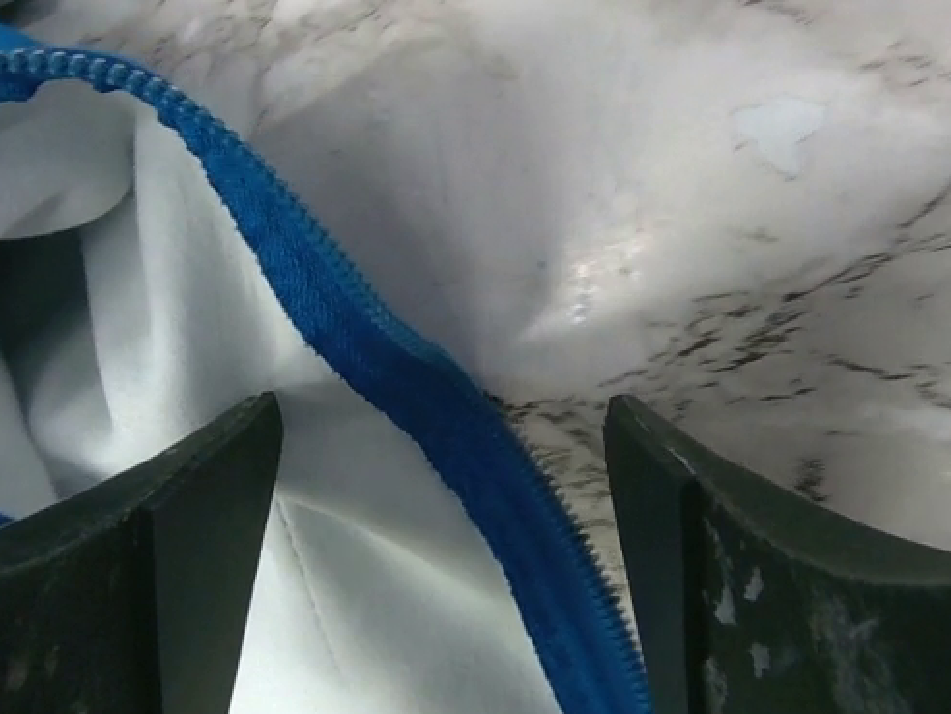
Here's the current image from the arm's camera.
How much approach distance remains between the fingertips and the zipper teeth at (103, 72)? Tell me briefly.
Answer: 2.8 centimetres or so.
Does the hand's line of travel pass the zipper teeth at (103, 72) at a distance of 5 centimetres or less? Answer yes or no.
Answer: no
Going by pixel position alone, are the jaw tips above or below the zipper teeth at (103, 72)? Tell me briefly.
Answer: In the image, the jaw tips are below the zipper teeth at (103, 72).
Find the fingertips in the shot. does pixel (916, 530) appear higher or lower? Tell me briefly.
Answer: Pixel (916, 530) is lower in the shot.
